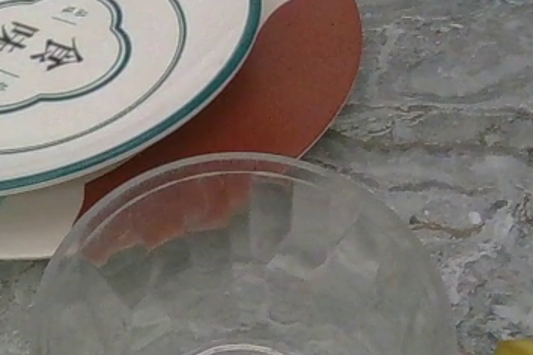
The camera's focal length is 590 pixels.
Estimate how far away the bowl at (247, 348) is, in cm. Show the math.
Actual size: about 13.0 cm
Opposite edges: (35, 333), (453, 333)
Size in the image = 453 - 35 = 418 px
Depth = focal length * actual size / size in the image = 590 * 13.0 / 418 = 18.3 cm
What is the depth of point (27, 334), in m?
0.19
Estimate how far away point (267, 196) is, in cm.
20.4
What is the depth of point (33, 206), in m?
0.20
